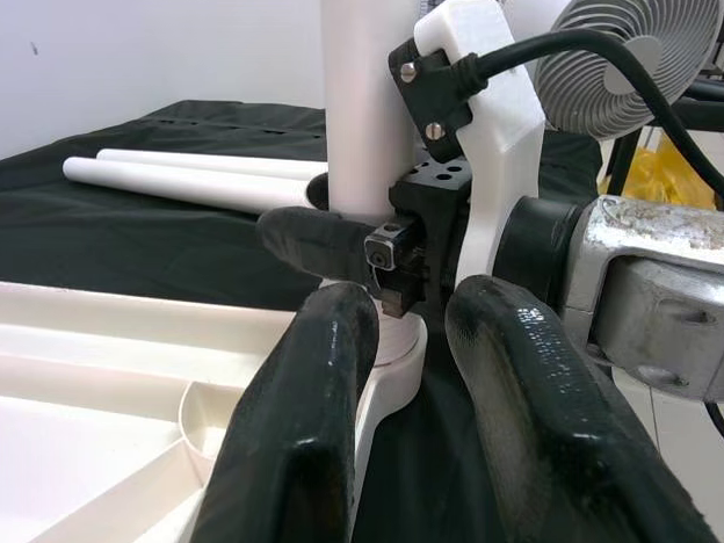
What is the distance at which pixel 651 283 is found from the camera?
0.12m

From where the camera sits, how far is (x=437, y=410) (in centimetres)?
24.3

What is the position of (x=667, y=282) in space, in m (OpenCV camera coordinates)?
(0.080, 0.003, 0.121)

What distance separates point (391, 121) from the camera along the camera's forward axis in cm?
17.3

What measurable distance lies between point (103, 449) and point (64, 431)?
29 millimetres

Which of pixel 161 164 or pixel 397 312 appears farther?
pixel 161 164

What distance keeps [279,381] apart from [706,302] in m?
0.11

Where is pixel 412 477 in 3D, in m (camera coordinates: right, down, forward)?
(0.023, 0.093, 0.213)

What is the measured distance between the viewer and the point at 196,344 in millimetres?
274

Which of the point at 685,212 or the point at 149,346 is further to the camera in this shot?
the point at 149,346

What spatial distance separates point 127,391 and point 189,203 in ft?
0.86

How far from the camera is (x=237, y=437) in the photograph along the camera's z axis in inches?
2.43

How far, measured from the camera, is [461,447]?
22.4cm

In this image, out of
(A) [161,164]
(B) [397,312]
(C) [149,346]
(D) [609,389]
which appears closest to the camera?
(D) [609,389]

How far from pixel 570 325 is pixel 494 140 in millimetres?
62

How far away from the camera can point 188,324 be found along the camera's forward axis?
269mm

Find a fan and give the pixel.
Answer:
(650, 49)

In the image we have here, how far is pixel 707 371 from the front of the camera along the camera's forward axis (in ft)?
0.41
